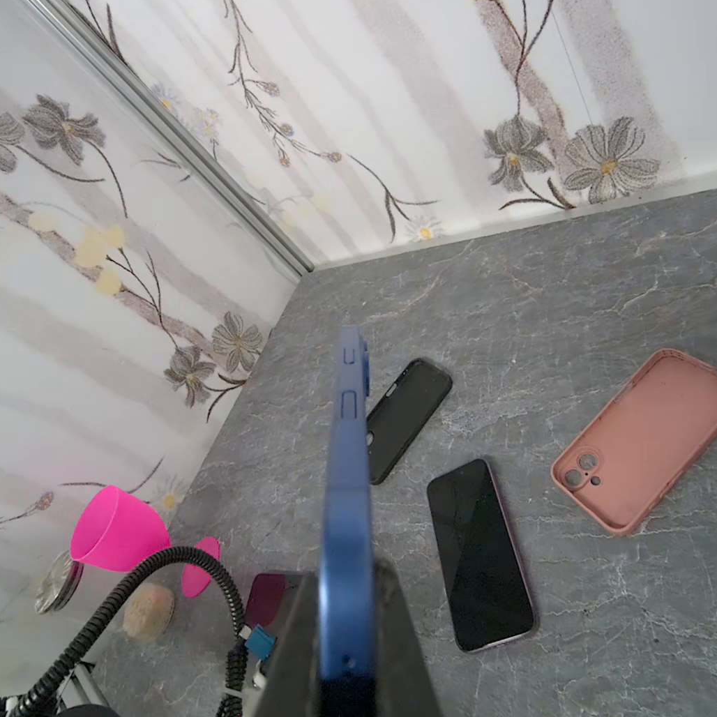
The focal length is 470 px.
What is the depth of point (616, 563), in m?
0.355
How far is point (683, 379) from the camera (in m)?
0.394
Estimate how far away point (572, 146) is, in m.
0.563
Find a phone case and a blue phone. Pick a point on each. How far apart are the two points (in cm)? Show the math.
Phone case: at (681, 399), depth ≈ 38.7 cm
Blue phone: at (346, 614), depth ≈ 6.7 cm
Gap across the image ≈ 27.3 cm
Depth gap = 38.7 − 6.7 = 32.0 cm
Straight-line distance = √(gap across the image² + depth gap²) = √(27.3² + 32.0²) = 42.1 cm
